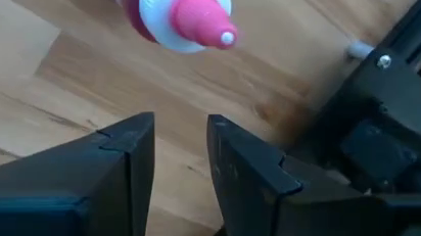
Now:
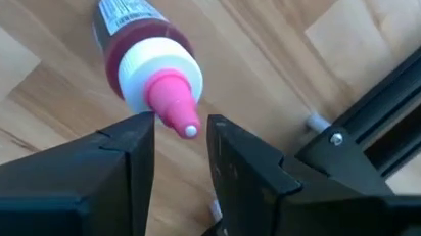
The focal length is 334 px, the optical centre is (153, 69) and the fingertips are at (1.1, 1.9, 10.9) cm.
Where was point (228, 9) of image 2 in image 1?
out of view
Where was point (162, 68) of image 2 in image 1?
out of view
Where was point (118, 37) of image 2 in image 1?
out of view
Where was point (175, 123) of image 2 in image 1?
[209, 33]
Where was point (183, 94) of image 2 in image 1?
[211, 6]
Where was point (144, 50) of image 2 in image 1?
out of view
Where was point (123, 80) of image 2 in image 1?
[145, 13]
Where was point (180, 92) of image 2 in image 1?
[207, 5]
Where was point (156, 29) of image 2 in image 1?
out of view
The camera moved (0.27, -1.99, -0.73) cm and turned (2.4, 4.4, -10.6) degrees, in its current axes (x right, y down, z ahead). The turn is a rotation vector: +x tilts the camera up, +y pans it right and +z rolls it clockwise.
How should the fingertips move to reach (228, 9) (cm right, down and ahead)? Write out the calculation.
Match in image 1: out of view, so can't triangulate
Depth ≈ 20.6 cm
Right of the camera = (x − centre x) × depth ÷ focal length = (228 − 153) × 20.6 ÷ 334 = 4.6 cm
Down from the camera = (y − centre y) × depth ÷ focal length = (9 − 69) × 20.6 ÷ 334 = -3.7 cm
From the fingertips = (right, down, depth) − fingertips = (4.6, -3.7, 20.6) − (1.1, 1.9, 10.9) = (3.5, -5.6, 9.7) cm
Would the fingertips close on that exact spot? no
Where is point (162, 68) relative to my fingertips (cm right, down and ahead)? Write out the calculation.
Match in image 1: out of view, so can't triangulate
Depth ≈ 11.2 cm
Right of the camera = (x − centre x) × depth ÷ focal length = (162 − 153) × 11.2 ÷ 334 = 0.3 cm
Down from the camera = (y − centre y) × depth ÷ focal length = (68 − 69) × 11.2 ÷ 334 = 0.0 cm
From the fingertips = (right, down, depth) − fingertips = (0.3, 0.0, 11.2) − (1.1, 1.9, 10.9) = (-0.8, -1.9, 0.3) cm
Would the fingertips close on that exact spot? maybe
